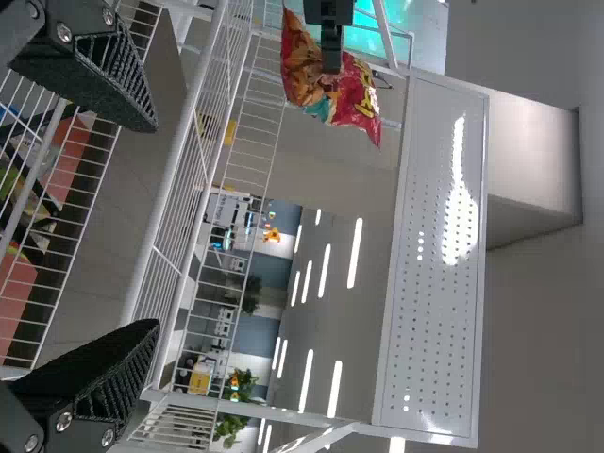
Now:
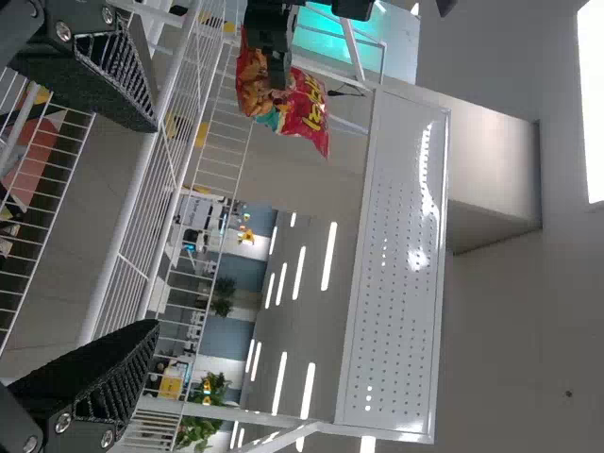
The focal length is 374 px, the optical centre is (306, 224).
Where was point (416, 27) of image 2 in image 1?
[445, 15]
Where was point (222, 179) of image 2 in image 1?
[252, 178]
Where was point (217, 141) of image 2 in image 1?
[245, 139]
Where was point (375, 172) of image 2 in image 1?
[410, 162]
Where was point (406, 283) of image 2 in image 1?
[444, 278]
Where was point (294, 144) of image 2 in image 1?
[323, 142]
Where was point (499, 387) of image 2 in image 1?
[537, 389]
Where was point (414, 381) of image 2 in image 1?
[455, 381]
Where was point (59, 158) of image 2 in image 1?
[93, 153]
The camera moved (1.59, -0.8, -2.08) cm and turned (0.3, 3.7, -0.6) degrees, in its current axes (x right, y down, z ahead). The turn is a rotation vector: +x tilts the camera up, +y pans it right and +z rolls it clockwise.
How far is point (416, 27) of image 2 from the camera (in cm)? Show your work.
Same point in image 1: (445, 15)
Lens distortion: small
Without the rotation = (445, 15) rotated by (-0.3, -3.7, 0.6) degrees = (420, 23)
Disparity in x = 420 − 416 = 4 px, too small to triangulate
Estimated depth ≈ 235.1 cm
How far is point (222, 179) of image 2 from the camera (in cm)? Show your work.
Same point in image 1: (252, 178)
Lens distortion: small
Without the rotation = (252, 178) rotated by (-0.3, -3.7, 0.6) degrees = (228, 179)
Disparity in x = 228 − 222 = 6 px, too small to triangulate
Estimated depth ≈ 224.4 cm
